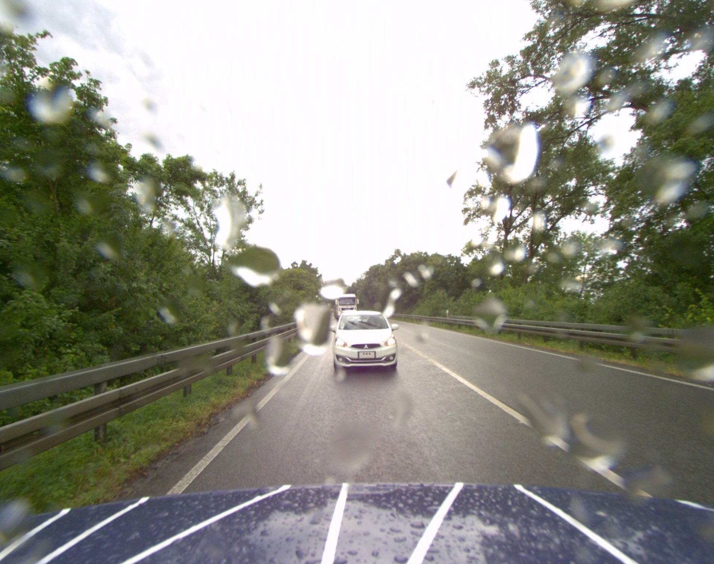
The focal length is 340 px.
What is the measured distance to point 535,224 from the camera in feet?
122

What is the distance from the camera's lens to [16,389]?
4913 mm

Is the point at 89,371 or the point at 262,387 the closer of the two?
the point at 89,371

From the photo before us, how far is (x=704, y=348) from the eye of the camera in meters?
7.96

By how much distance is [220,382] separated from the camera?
7.24 meters

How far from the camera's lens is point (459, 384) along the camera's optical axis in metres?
7.01

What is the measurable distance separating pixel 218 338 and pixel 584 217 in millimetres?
39394

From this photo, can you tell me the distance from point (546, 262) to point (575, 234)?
4.04m

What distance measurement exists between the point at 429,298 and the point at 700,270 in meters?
30.5

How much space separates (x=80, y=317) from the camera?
730 cm

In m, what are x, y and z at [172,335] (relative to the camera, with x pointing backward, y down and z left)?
(-9.40, 1.54, 5.33)

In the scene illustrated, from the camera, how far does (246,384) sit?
7.22 m

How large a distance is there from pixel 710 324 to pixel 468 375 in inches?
251

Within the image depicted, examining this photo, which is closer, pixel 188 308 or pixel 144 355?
pixel 144 355

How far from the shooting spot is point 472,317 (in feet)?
74.5

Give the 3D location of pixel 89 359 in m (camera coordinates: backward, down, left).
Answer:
(-5.71, 1.38, 4.76)

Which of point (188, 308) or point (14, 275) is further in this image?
point (188, 308)

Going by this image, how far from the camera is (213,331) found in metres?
11.0

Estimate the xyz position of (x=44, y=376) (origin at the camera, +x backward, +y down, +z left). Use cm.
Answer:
(-484, 144, 477)

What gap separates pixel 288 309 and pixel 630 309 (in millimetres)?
17632

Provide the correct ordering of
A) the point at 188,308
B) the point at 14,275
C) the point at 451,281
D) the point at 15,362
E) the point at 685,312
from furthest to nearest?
the point at 451,281 → the point at 685,312 → the point at 188,308 → the point at 14,275 → the point at 15,362

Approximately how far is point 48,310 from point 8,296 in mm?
586

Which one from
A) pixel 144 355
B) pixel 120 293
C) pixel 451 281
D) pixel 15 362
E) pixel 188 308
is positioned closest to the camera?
pixel 15 362
